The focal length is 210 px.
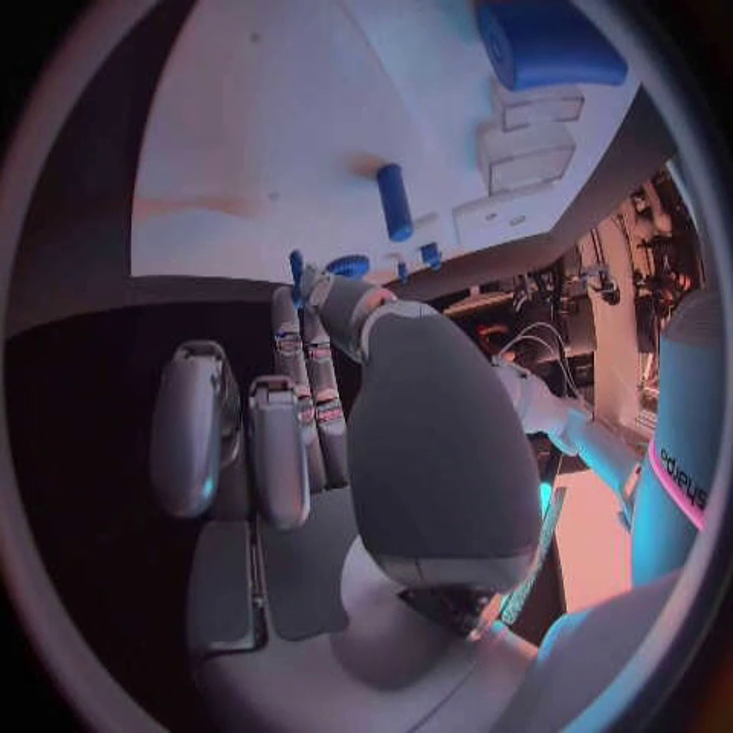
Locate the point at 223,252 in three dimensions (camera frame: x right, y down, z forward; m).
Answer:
(-0.123, -0.080, 0.149)

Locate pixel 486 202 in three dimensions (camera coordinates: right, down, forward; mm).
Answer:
(123, -129, 158)

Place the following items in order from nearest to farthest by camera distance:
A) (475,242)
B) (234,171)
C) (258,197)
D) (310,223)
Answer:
(234,171), (258,197), (310,223), (475,242)

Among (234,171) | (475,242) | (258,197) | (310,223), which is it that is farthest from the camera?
(475,242)

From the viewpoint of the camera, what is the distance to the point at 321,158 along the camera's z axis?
90 millimetres

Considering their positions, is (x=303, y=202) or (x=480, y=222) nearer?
(x=303, y=202)

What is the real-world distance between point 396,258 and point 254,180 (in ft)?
0.746

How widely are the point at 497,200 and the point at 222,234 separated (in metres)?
0.246

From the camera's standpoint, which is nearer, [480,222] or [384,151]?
[384,151]

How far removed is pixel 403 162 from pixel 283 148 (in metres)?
0.077

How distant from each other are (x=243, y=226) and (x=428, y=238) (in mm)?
202

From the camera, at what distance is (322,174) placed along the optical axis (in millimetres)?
103

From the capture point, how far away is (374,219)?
167 millimetres

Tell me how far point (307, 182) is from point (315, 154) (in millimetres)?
20

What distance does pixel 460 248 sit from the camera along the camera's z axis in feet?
0.896

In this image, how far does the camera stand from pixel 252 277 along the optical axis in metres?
0.222

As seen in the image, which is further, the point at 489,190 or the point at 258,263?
the point at 258,263

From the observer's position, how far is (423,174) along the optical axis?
12.4 cm

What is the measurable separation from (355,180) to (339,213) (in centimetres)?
3.6

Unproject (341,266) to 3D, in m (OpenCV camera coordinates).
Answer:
(-0.025, -0.098, 0.245)

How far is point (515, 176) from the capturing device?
102mm

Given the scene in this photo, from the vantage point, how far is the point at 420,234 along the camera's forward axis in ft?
0.694

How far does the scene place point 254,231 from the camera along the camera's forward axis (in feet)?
0.449
